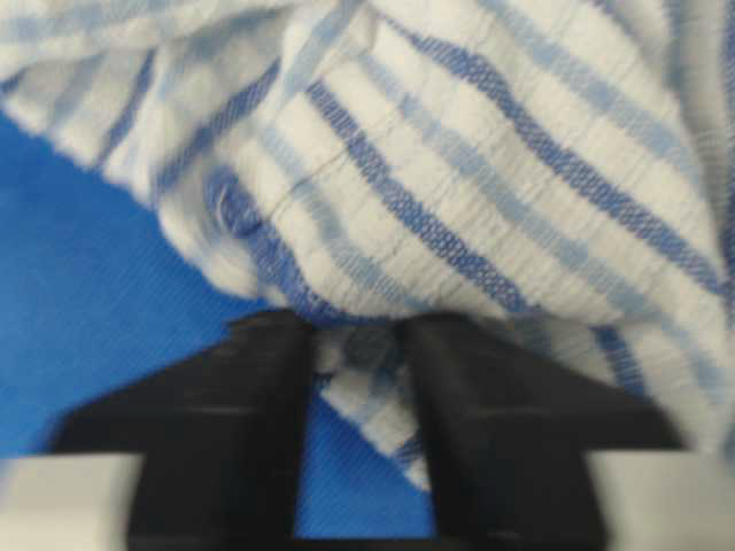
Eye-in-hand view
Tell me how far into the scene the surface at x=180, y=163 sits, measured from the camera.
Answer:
5.2 inches.
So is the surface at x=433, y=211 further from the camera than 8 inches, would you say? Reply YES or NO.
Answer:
NO.
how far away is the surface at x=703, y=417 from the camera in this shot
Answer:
5.1 inches.
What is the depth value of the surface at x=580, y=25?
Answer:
4.8 inches.
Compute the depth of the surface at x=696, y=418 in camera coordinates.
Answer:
5.1 inches.
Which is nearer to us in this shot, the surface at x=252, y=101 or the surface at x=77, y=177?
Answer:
The surface at x=252, y=101.
